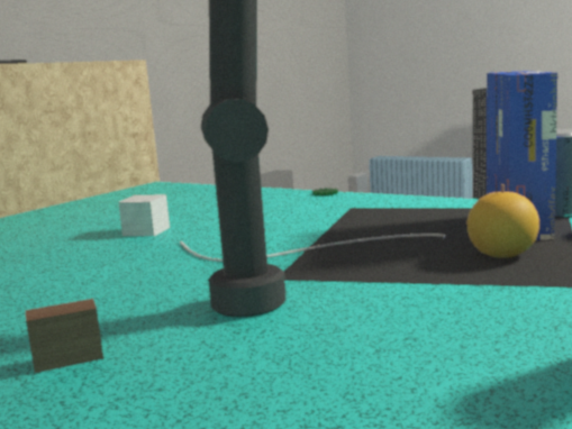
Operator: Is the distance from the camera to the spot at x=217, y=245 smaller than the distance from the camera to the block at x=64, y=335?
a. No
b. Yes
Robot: a
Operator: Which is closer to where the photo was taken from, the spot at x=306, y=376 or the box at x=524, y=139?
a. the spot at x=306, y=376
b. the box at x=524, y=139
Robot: a
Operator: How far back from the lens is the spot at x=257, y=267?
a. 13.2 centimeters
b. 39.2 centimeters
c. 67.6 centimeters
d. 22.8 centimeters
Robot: c
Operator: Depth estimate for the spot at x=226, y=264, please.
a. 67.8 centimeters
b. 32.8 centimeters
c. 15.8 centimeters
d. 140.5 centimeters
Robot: a
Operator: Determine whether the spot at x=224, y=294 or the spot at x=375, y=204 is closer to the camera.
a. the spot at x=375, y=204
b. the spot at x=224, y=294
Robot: b
